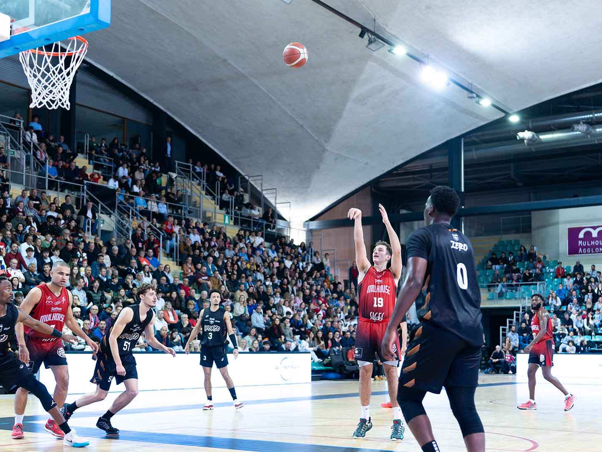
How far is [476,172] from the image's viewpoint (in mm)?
35640

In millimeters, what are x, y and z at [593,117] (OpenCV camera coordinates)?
(11378, -4205, 29532)

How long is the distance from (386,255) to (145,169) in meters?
19.5

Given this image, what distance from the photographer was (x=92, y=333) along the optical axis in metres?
16.8

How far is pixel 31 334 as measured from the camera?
884cm

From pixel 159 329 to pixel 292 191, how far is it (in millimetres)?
14541

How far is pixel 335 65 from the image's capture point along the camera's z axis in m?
24.4

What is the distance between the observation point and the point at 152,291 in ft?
30.6

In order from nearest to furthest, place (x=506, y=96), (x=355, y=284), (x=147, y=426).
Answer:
(x=147, y=426), (x=506, y=96), (x=355, y=284)

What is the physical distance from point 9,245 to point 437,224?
14877 millimetres

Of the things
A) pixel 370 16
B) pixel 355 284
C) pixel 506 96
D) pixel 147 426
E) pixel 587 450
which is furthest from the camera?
pixel 355 284

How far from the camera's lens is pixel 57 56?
13.5m

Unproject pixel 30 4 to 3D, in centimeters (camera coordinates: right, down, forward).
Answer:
(-294, -240, 822)

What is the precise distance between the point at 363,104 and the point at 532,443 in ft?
64.2

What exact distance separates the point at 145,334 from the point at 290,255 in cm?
2067

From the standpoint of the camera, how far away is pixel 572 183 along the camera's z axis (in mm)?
37732

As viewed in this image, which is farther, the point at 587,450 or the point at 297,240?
the point at 297,240

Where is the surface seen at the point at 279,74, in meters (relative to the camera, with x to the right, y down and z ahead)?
(-0.71, -5.09, 25.45)

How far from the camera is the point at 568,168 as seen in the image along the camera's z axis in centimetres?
3541

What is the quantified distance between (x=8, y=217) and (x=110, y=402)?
7.76m

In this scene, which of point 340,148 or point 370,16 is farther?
point 340,148

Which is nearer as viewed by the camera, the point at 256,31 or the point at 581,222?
the point at 256,31

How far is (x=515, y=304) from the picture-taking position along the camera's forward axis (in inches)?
1322
